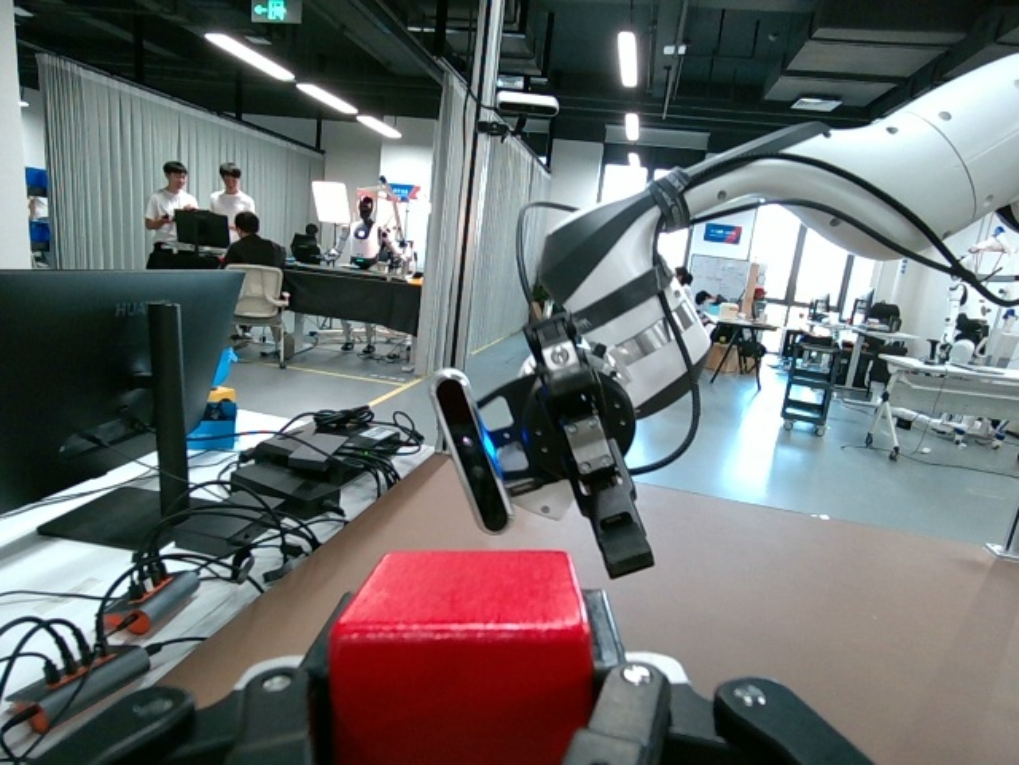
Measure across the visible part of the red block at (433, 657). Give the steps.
Physical size ≈ 5.0 cm
Endpoints: (328, 657), (591, 657)
Apparent size = 591 − 328 = 263 px
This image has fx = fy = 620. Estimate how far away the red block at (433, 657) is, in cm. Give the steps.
Depth = focal length × physical size ÷ apparent size = 620 × 5.0 ÷ 263 = 11.8 cm
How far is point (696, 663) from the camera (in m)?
0.76
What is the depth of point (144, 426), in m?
1.01
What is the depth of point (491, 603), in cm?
12.8
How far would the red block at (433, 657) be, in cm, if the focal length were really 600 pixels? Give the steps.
Depth = focal length × physical size ÷ apparent size = 600 × 5.0 ÷ 263 = 11.4 cm
